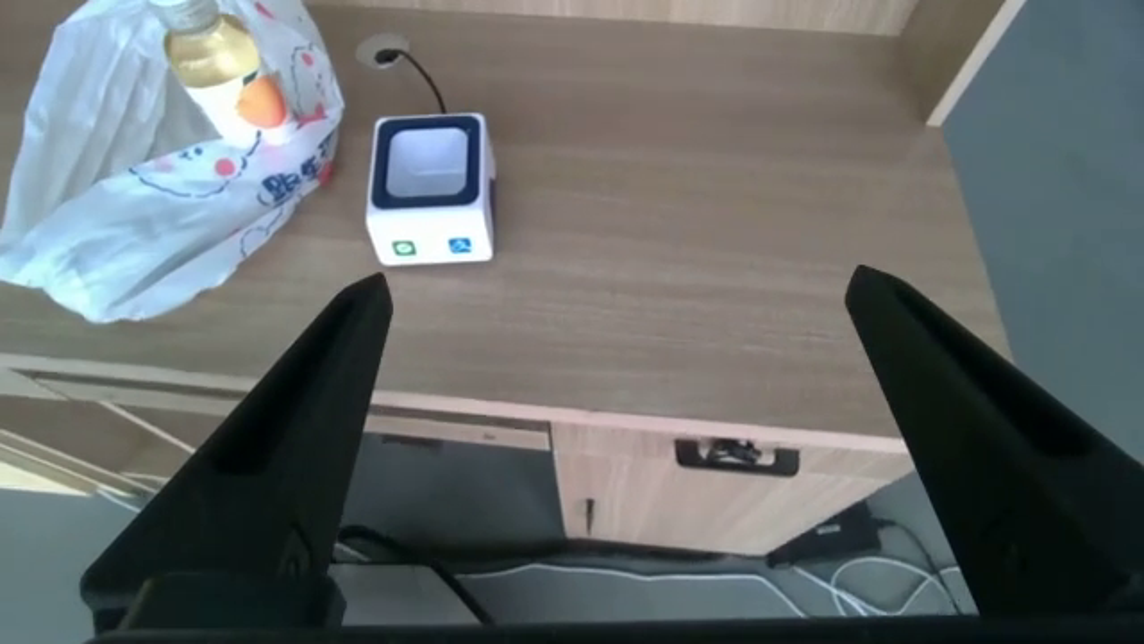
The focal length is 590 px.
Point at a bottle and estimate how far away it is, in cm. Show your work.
Position in the image: (227, 81)
Edge pixels: (186, 88), (256, 50)
Apparent size = sqrt((256 - 186)**2 + (88 - 50)**2) = 80 px
Physical size ~ 5.7 cm
Distance = focal length * physical size / apparent size = 590 * 5.7 / 80 = 42.0 cm
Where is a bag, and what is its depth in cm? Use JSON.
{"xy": [145, 204], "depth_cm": 45.8}
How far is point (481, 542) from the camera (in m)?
1.055
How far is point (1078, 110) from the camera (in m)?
1.687
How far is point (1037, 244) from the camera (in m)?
1.447
